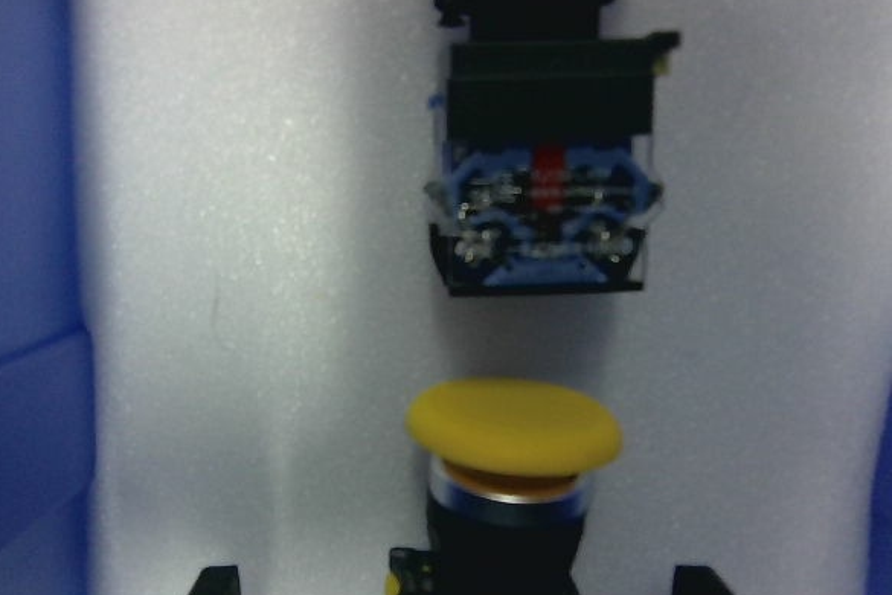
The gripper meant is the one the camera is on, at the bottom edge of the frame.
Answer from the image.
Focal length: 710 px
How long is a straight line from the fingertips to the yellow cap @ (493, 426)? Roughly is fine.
5cm
